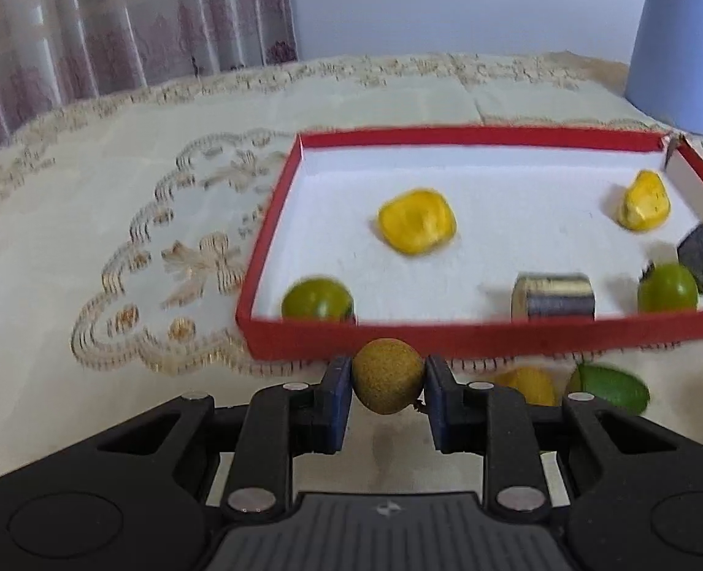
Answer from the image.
- What distance separates pixel (x=297, y=79) from the camera?
- 0.526 metres
- What is the distance between pixel (x=425, y=43) and pixel (x=510, y=162), measured point to point?
- 0.958 metres
- Compare the depth of pixel (x=292, y=7) and pixel (x=45, y=176). Which is farther?
- pixel (x=292, y=7)
- Taking depth into account, what's the distance between pixel (x=45, y=176) and pixel (x=322, y=344)?
- 0.419 metres
